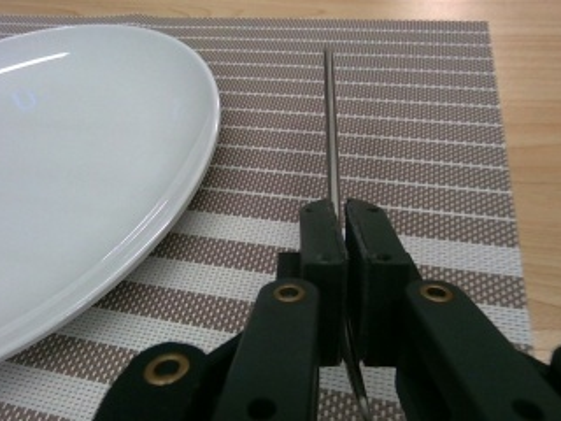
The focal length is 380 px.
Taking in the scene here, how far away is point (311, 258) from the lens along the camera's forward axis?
7.7 cm

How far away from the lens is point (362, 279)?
0.255ft

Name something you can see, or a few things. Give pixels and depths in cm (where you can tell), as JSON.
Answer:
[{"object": "white plate", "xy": [49, 167], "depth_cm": 18.3}, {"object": "striped placemat", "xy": [426, 130], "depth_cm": 16.5}, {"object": "thin metal utensil", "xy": [330, 123]}]

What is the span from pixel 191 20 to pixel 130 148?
121 mm

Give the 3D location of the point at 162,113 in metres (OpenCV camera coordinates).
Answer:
(-0.057, -0.048, 0.190)

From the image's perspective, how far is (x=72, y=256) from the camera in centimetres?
15.0

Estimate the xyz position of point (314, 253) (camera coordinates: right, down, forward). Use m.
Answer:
(0.007, 0.009, 0.079)

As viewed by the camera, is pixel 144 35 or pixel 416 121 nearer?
pixel 416 121

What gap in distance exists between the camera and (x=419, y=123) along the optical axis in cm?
16.8

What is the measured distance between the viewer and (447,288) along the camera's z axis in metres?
0.070

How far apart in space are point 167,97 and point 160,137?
0.086 ft

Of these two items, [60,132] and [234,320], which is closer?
[234,320]

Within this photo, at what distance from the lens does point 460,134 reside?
0.527ft

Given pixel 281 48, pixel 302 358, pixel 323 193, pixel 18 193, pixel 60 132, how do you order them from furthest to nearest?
pixel 281 48 → pixel 60 132 → pixel 18 193 → pixel 323 193 → pixel 302 358

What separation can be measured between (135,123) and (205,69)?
1.72 inches

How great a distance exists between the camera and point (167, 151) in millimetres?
173

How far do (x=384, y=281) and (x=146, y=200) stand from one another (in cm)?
11.4

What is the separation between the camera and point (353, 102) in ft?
0.600
